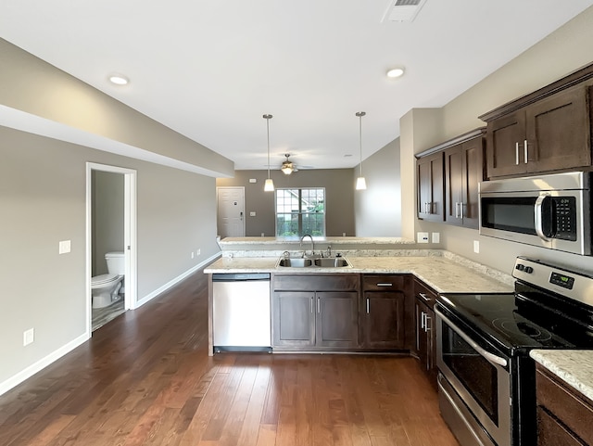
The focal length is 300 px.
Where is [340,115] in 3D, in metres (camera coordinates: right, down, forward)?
(0.54, -1.31, 3.68)

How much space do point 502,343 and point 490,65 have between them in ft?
6.92

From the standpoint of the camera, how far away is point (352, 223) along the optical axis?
30.8ft

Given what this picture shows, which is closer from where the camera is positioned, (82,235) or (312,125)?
(82,235)

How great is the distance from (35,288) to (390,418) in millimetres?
3217

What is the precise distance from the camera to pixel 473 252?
9.30ft

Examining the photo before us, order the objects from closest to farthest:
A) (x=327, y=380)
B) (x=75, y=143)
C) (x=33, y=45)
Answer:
(x=33, y=45) < (x=327, y=380) < (x=75, y=143)

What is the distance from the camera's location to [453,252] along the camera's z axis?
321 cm

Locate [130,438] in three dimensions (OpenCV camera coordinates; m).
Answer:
(-1.08, 1.39, 1.96)

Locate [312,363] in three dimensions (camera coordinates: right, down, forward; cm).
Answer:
(15, 133, 286)

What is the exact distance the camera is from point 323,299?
117 inches

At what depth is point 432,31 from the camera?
1903 mm

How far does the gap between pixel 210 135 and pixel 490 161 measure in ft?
12.5

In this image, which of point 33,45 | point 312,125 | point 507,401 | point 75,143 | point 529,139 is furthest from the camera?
point 312,125

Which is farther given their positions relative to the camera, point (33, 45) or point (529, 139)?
point (33, 45)

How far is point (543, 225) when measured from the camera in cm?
148

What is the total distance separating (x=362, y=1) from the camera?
1.62 m

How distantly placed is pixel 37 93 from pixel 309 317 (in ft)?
9.30

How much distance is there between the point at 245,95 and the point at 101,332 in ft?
10.6

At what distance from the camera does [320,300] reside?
2.96m

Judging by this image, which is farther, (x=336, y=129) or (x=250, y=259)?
(x=336, y=129)

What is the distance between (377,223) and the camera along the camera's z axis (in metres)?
6.40

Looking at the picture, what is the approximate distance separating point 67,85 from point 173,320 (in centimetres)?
288
